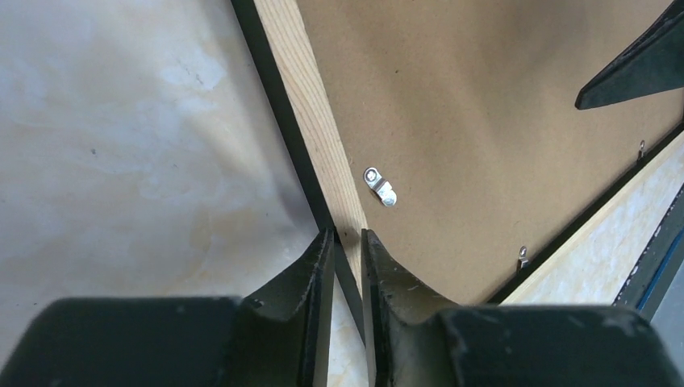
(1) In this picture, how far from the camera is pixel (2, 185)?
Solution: approximately 10.3 centimetres
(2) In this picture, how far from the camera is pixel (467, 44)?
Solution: approximately 18.2 centimetres
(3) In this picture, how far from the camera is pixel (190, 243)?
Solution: approximately 13.5 centimetres
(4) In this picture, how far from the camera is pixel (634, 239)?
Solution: approximately 39.4 centimetres
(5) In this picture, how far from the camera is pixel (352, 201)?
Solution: approximately 15.0 centimetres
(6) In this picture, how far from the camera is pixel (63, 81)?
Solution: approximately 10.6 centimetres
